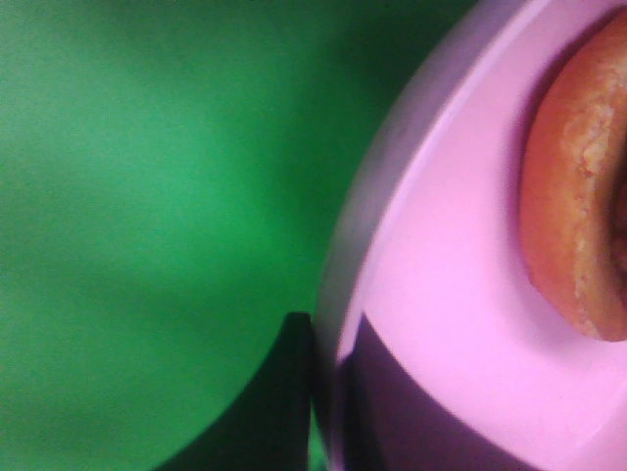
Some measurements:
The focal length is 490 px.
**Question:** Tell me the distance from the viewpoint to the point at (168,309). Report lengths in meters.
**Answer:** Approximately 0.191 m.

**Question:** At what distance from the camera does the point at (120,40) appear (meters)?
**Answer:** The camera is 0.154 m from the point at (120,40).

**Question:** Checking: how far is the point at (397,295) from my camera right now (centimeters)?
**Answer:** Estimated at 12.1 cm.

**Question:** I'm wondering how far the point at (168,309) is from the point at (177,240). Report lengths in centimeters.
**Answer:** Close to 2.8 cm.

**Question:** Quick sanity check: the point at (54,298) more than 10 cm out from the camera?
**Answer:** Yes.

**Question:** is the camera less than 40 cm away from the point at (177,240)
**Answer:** Yes.

